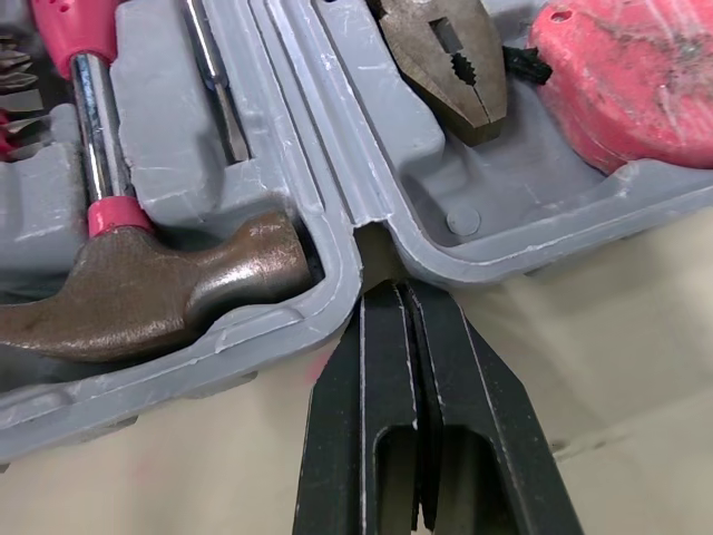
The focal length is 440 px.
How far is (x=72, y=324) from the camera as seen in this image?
0.269 feet

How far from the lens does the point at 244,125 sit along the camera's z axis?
4.01 inches

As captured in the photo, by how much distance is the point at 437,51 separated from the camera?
10.4 cm

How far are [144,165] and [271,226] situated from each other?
3.5cm

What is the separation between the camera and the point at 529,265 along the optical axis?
77mm

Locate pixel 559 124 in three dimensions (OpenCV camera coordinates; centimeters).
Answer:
(5.1, -3.5, 10.7)

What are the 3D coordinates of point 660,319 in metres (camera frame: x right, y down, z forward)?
(0.073, 0.013, 0.102)

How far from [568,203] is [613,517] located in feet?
0.218

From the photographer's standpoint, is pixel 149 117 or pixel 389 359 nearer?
pixel 389 359

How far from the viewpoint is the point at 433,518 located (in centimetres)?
6.1

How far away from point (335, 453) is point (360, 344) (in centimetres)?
2.2

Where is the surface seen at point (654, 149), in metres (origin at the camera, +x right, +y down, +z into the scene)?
(0.061, -0.024, 0.088)

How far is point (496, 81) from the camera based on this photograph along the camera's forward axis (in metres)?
0.100

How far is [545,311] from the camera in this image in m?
0.103

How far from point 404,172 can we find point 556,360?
5.5cm

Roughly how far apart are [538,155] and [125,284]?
0.097 m

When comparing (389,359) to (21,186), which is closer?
(389,359)

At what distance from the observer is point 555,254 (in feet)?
0.257

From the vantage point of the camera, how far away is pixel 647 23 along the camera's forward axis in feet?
0.313

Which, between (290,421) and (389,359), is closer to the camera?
(389,359)

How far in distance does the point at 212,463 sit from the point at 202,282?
0.040 m
